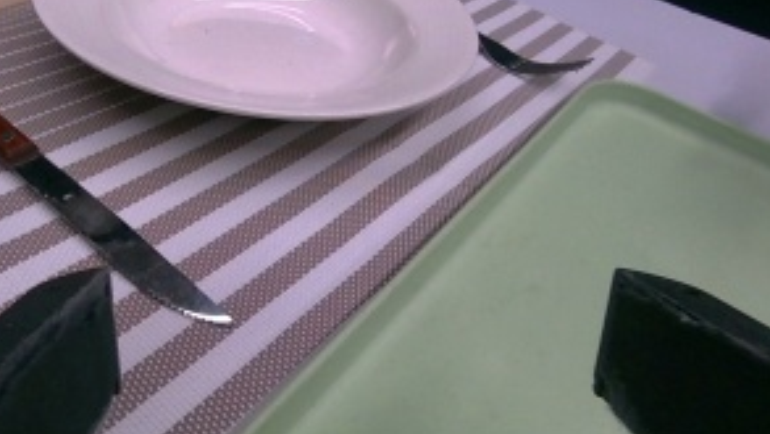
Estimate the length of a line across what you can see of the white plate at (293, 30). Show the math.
True size ~ 19.5 cm
Opposite edges: (48, 30), (474, 30)
Apparent size = 474 - 48 = 426 px
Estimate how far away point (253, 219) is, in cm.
21.8
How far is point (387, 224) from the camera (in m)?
0.23
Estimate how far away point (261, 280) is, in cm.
19.9
